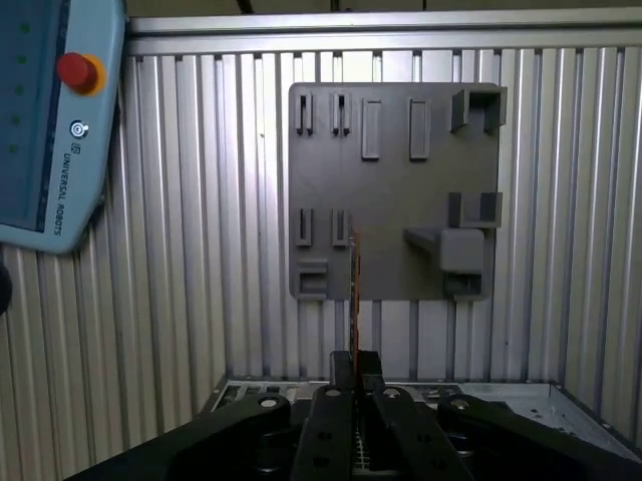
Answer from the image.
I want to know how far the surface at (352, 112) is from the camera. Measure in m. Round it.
0.38 meters

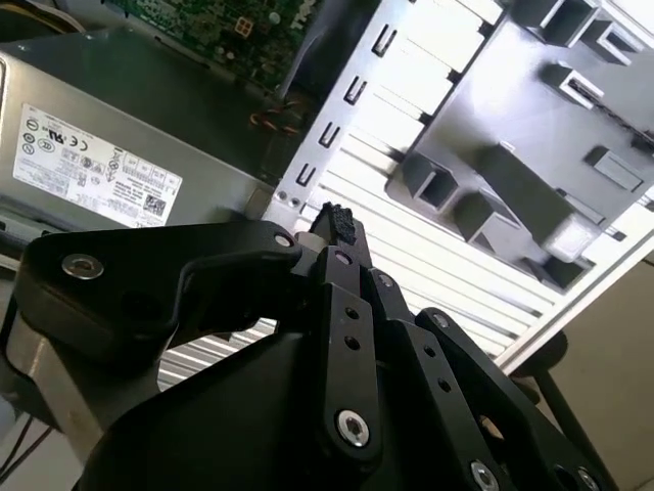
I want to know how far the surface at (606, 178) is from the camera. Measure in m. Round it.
0.37 meters

